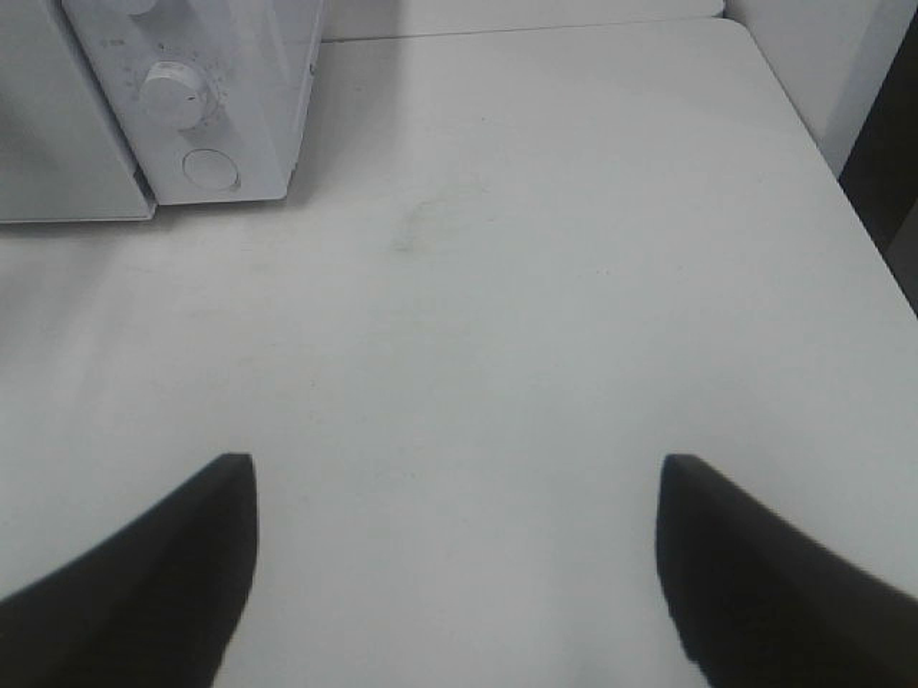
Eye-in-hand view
**Could you check whether the gripper is right or left of the round white knob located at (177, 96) in this image?
Options: right | left**
right

**Seen in this image, does the round button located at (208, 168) lie right or left of the gripper?
Options: left | right**
left

**Hey, if I want the gripper to keep clear of the round white knob, should it head down or up in the picture?
Options: up | down**
down

